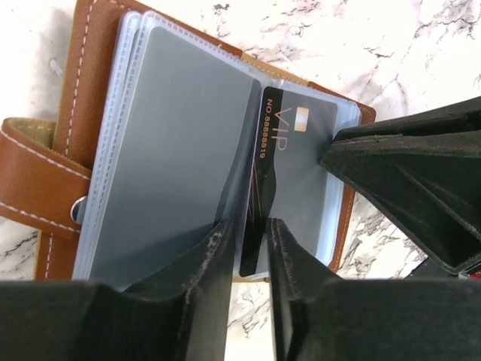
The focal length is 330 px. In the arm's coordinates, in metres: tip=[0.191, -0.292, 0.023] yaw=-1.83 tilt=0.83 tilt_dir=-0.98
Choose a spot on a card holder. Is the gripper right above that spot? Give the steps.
Card holder: pixel (31, 186)
Where the gripper would land: (252, 225)
Error right in the image ≈ -0.078 m
Error up in the image ≈ 0.034 m
Image right, in the arm's axes = (cos(yaw), sin(yaw)) = (cos(-1.83), sin(-1.83)) = (-0.256, -0.967)
Image up, in the arm's axes = (-sin(yaw), cos(yaw)) = (0.967, -0.256)
Move = error right × image right + error up × image up = -0.078 × (-0.256, -0.967) + 0.034 × (0.967, -0.256) = (0.053, 0.067) m
New position = tip + move = (0.191, -0.292) + (0.053, 0.067) = (0.244, -0.225) m
Length of the move = √(0.053² + 0.067²) = 0.085 m
Lined up (within 0.02 m)? 0.085 ≥ 0.02, so no
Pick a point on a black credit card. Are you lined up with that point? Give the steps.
Black credit card: pixel (297, 116)
Where the gripper would land: (252, 225)
Error right in the image ≈ 0.025 m
Error up in the image ≈ 0.047 m
Image right, in the arm's axes = (cos(yaw), sin(yaw)) = (cos(-1.83), sin(-1.83)) = (-0.256, -0.967)
Image up, in the arm's axes = (-sin(yaw), cos(yaw)) = (0.967, -0.256)
Move = error right × image right + error up × image up = 0.025 × (-0.256, -0.967) + 0.047 × (0.967, -0.256) = (0.039, -0.036) m
New position = tip + move = (0.191, -0.292) + (0.039, -0.036) = (0.230, -0.328) m
Length of the move = √(0.039² + (-0.036)²) = 0.053 m
Lined up (within 0.02 m)? 0.053 ≥ 0.02, so no
